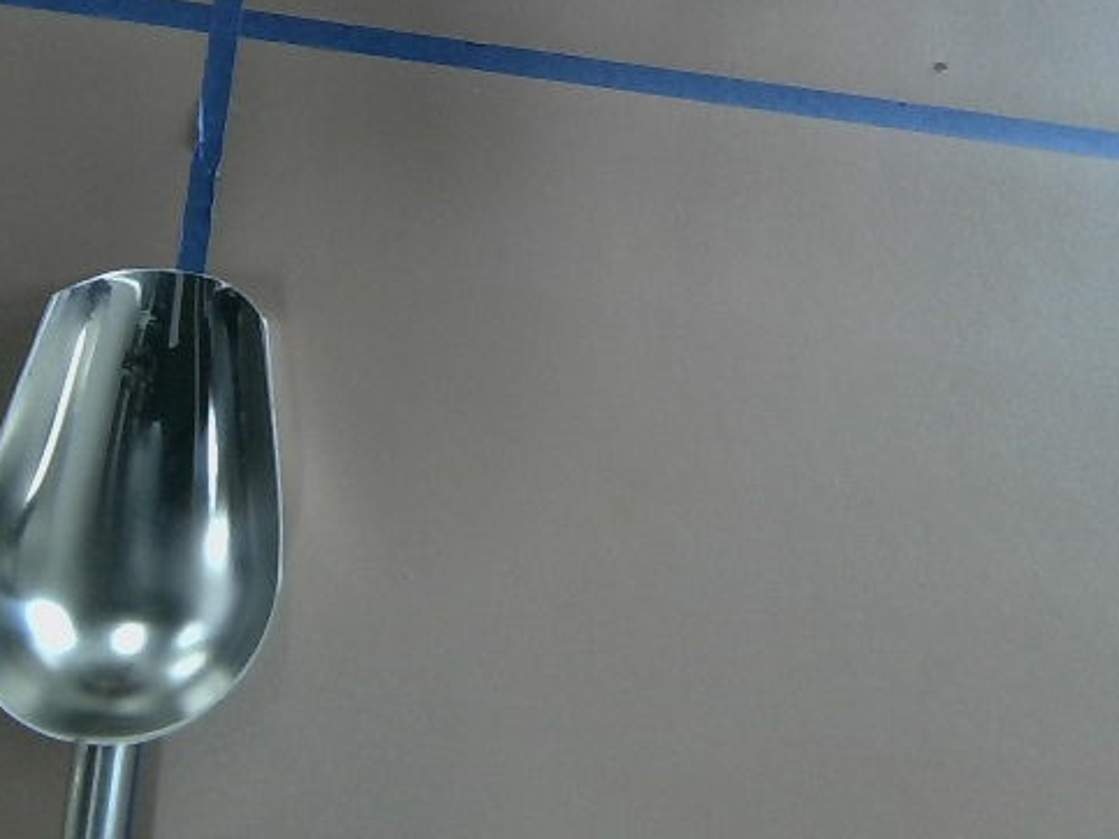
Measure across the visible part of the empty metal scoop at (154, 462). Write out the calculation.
Physical span ≈ 15.0 cm
Endpoints: (62, 740), (215, 280)
Span in pixels = √((215 − 62)² + (740 − 280)²) = 485 px
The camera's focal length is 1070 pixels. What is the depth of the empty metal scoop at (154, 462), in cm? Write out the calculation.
Depth = focal length × physical span / span in pixels = 1070 × 15.0 / 485 = 33.1 cm
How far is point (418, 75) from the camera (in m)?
0.38
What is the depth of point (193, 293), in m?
0.36
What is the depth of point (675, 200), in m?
0.39
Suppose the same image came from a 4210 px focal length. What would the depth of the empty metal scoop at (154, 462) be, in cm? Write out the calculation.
Depth = focal length × physical span / span in pixels = 4210 × 15.0 / 485 = 130.2 cm
